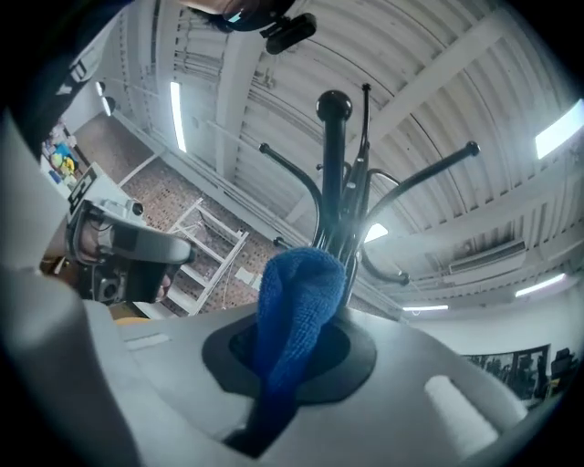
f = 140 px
Operator: Which is nearer to the camera, would you say: the point at x=213, y=203 or the point at x=287, y=135?
Robot: The point at x=287, y=135
Operator: Which is nearer to the camera, would you say: the point at x=281, y=335 or the point at x=235, y=266?
Robot: The point at x=281, y=335
Operator: Which is nearer to the camera, would you say: the point at x=180, y=211 or the point at x=247, y=318?
Robot: The point at x=247, y=318
Operator: What is the true 3D distance from the point at x=235, y=266 to the point at x=287, y=135 in centimetres?
Robot: About 222 centimeters
